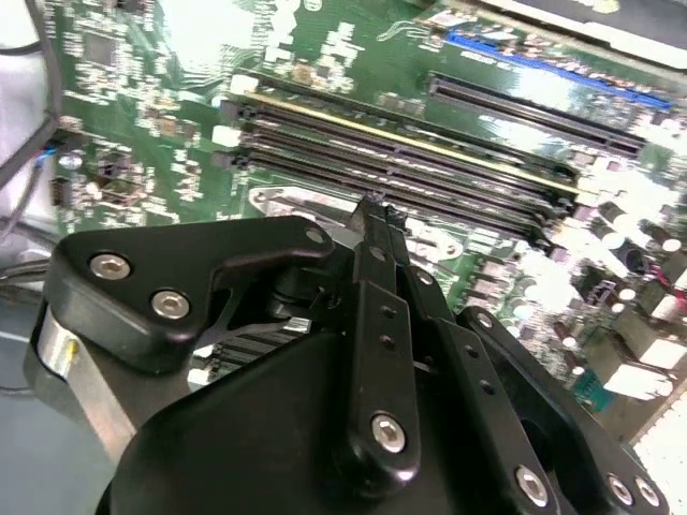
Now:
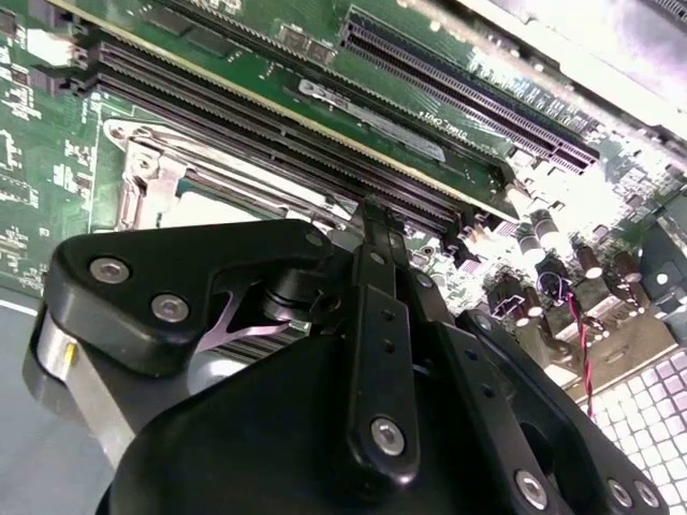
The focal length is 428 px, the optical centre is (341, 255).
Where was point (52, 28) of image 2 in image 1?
[231, 123]
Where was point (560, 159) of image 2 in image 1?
[614, 149]
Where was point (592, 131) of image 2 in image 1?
[633, 126]
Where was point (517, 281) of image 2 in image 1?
[603, 271]
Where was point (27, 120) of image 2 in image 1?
[191, 201]
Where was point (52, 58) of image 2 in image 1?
[229, 143]
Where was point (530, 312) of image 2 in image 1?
[622, 296]
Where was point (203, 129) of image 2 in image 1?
[325, 182]
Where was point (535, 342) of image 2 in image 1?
[636, 325]
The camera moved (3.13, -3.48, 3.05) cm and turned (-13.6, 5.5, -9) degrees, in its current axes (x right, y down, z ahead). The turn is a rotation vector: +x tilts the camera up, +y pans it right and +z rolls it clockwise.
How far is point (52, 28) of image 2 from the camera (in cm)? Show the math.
Same point in image 1: (231, 123)
Lens distortion: small
With the camera's turn undone = (231, 123) rotated by (13.6, -5.5, 9) degrees = (204, -28)
Shift in x = 204 - 52 = 152 px
Pixels from centre = 204 - 341 = -137 px
Depth = (focal length * move right - pixels from centre * move ahead) / shift = (428 * 3.13 - (-137) * 3.05) / 152 = (1339.64 - (-417.85)) / 152 = 1757.49 / 152 = 11.6 cm
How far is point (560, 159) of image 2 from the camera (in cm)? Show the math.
Same point in image 1: (614, 149)
Lens distortion: small
With the camera's turn undone = (614, 149) rotated by (13.6, -5.5, 9) degrees = (599, 86)
Shift in y = 86 - 159 = -73 px
Pixels from centre = 86 - 255 = -169 px
Depth = (focal length * move down - pixels from centre * move ahead) / shift = (428 * (-3.48) - (-169) * 3.05) / (-73) = (-1489.44 - (-515.45)) / (-73) = -973.99 / (-73) = 13.3 cm
